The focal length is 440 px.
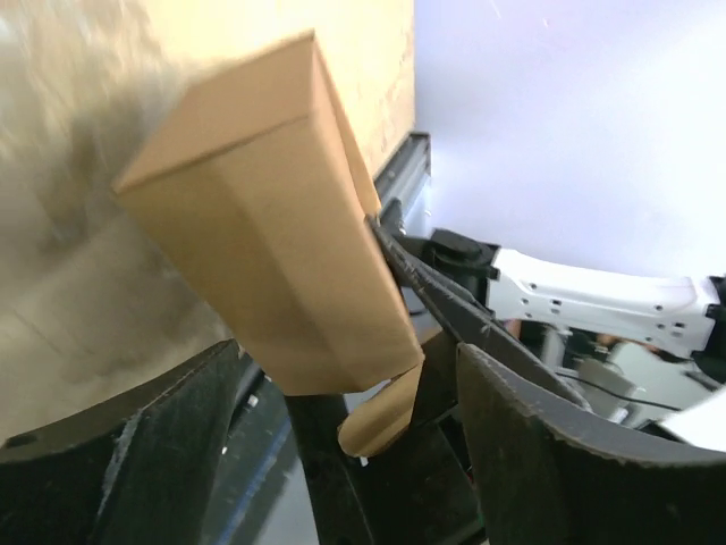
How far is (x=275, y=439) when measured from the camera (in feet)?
1.194

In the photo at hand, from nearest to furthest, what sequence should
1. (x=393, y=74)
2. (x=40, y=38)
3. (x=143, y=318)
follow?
(x=40, y=38) < (x=143, y=318) < (x=393, y=74)

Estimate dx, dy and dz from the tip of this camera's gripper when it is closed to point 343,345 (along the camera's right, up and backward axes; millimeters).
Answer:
(-2, -2, -17)

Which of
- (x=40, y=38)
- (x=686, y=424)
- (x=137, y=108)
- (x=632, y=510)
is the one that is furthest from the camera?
(x=686, y=424)

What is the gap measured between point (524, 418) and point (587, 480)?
0.024 m

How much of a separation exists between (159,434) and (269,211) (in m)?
0.065

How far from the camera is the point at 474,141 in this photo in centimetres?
71.6

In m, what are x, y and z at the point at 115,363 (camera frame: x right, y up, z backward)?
(-0.122, -0.042, -0.209)

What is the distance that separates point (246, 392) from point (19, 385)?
166 millimetres

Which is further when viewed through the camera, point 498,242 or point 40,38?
point 498,242

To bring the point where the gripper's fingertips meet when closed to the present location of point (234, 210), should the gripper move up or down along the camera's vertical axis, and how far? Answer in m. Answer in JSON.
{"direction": "up", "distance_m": 0.043}

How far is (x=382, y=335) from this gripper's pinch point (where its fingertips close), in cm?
2.4

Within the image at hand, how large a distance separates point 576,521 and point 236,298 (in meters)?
0.116

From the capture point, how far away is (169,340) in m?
0.242

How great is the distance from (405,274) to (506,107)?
22.49 inches

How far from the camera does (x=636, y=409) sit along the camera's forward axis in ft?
2.193

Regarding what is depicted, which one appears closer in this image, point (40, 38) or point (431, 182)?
point (40, 38)

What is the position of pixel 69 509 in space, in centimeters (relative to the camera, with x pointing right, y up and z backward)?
(-4.3, -3.3, -6.3)

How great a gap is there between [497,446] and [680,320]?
38.1cm

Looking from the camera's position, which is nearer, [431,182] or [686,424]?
[686,424]

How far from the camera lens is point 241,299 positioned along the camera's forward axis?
0.148 m

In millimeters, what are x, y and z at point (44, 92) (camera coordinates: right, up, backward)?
(-121, 68, -163)

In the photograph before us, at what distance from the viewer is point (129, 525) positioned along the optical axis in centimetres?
7.8

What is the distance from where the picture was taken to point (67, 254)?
18.0 cm

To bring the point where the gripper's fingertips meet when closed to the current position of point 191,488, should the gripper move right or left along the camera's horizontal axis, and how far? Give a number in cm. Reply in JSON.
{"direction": "left", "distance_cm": 3.5}

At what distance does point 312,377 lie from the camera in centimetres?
17.4

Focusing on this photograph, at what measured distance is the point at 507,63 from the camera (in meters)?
0.630
